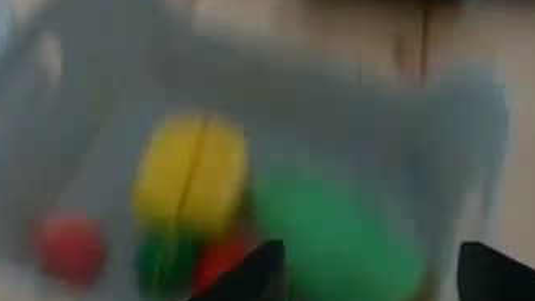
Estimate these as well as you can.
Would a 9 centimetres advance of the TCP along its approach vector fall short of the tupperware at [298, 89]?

yes

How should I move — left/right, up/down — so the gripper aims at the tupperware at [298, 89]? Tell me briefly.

2.4 centimetres to the left and 0.8 centimetres up.

